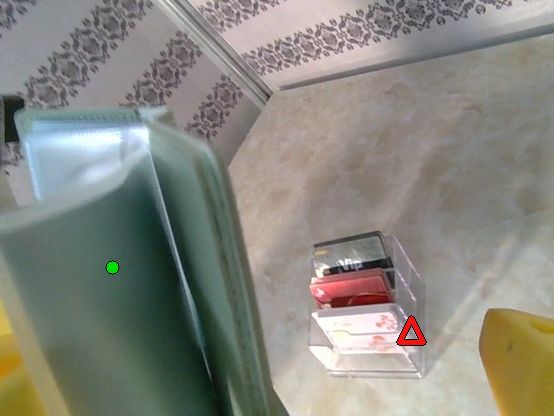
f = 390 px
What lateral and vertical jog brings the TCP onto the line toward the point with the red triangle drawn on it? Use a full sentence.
The end effector points straight at the point with the red triangle drawn on it after shifting 10.2 cm to the right and 21.0 cm down.

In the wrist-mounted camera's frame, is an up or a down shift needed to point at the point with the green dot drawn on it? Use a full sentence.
In the camera picture, the vertical way to aim at the point with the green dot drawn on it is up.

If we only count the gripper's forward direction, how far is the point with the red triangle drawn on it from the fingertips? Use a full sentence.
The forward distance from the fingertips along the approach axis to the point with the red triangle drawn on it is 19.6 cm.

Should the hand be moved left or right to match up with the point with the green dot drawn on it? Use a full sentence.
Relative to the end effector, the point with the green dot drawn on it falls on the left.

